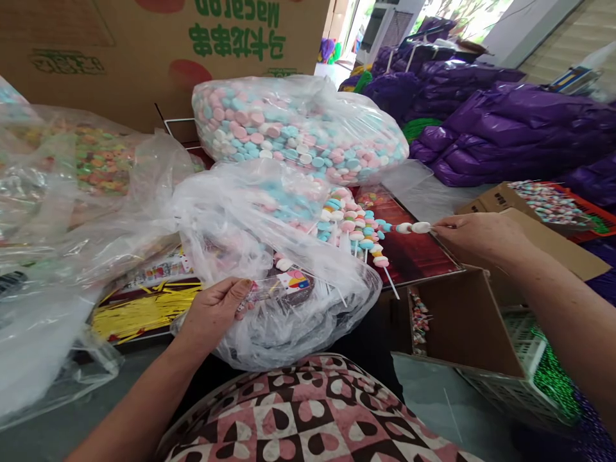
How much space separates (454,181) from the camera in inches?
67.18

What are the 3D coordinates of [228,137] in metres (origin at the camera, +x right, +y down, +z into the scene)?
(-0.158, -0.247, 0.386)

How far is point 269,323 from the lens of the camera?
0.942ft

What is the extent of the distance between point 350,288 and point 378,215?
0.265 m

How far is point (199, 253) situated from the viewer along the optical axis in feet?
1.017

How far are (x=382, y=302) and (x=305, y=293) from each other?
506 millimetres

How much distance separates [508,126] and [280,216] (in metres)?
1.825

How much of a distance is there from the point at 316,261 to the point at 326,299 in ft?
0.271

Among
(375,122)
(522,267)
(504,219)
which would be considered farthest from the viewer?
(375,122)

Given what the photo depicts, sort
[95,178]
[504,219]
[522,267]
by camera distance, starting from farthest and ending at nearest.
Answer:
[95,178], [504,219], [522,267]

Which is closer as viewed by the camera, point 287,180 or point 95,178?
point 287,180

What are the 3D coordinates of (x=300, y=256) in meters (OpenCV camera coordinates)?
(-0.013, 0.056, 0.334)

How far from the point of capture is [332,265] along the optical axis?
0.361 m

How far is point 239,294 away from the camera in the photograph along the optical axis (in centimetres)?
24.2

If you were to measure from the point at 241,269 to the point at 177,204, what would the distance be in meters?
0.167

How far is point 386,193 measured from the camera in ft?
1.821

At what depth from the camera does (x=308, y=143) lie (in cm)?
38.7

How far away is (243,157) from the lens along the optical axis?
40.2 centimetres

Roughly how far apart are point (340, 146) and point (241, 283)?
1.293 ft

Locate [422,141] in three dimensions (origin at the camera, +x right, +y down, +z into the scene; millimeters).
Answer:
(979, -1022, 1813)

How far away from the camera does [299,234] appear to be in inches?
12.56

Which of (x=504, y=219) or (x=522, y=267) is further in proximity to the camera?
(x=504, y=219)
